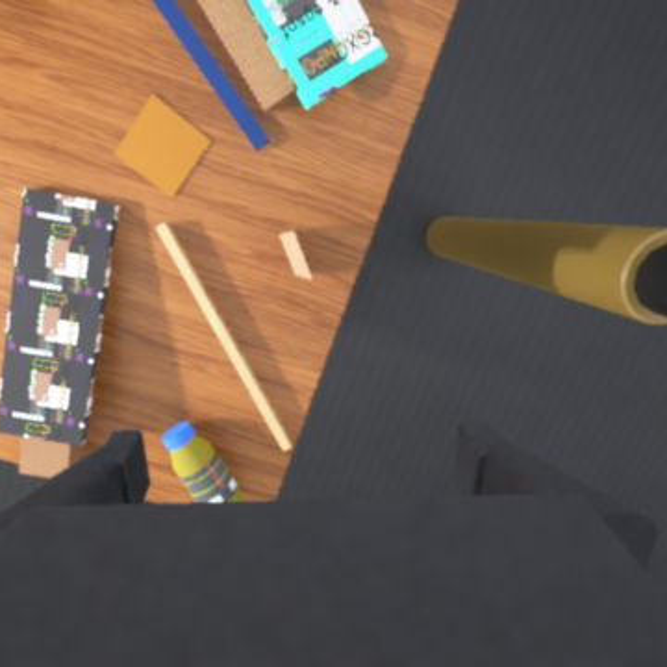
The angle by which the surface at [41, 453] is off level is 0°.
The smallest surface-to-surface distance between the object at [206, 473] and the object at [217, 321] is 61 millimeters.
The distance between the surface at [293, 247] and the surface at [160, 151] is 151 millimeters.
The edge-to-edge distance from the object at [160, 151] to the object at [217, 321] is 23 millimeters.
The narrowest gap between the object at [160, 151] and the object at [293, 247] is 98 millimeters.
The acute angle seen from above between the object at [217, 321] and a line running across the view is 64°.
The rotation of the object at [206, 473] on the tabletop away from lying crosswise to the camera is 63°.
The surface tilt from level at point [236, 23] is 0°.
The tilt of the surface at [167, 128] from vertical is 90°.
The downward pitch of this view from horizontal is 75°.
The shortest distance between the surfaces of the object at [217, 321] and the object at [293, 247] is 84 millimeters.
